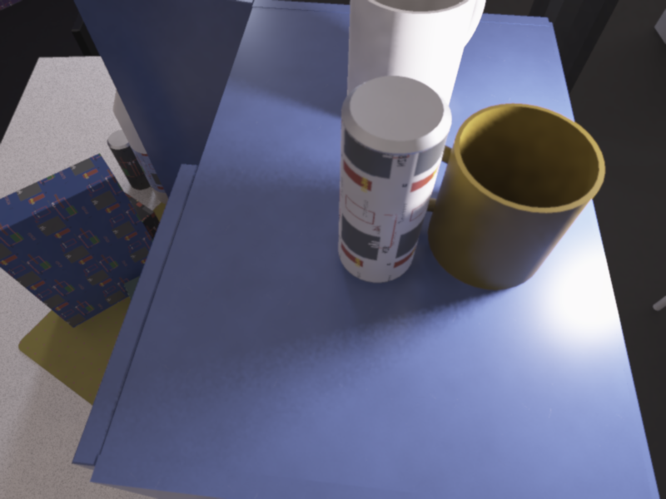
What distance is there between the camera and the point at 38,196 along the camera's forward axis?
65.9 centimetres

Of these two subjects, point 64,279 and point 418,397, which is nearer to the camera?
point 418,397

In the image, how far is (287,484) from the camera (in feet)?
0.85

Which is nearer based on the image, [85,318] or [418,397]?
[418,397]

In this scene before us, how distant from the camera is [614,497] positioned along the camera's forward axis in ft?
0.84

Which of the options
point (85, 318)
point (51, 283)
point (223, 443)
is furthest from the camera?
point (85, 318)

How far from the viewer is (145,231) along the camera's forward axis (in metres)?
0.80

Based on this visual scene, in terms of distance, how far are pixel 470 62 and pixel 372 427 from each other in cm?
35.0

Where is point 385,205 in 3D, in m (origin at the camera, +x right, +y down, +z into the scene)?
(0.027, -0.023, 0.248)

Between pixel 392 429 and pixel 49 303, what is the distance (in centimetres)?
71.1

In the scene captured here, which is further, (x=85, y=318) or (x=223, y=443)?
(x=85, y=318)

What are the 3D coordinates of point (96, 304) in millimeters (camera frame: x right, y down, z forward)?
(-426, 100, 852)

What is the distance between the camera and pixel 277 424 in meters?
0.28

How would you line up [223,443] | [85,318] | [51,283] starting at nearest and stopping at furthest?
[223,443], [51,283], [85,318]

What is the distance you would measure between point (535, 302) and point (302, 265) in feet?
0.53

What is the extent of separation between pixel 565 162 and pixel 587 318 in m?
0.10

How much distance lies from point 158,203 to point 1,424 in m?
0.48

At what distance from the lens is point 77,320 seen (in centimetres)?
85.1

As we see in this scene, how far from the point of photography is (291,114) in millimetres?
414

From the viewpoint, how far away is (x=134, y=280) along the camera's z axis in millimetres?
848

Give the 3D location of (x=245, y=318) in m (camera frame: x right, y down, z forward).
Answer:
(-0.058, 0.045, 0.313)

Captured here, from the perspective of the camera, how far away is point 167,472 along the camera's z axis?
0.26 m

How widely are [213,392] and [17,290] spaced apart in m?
0.81
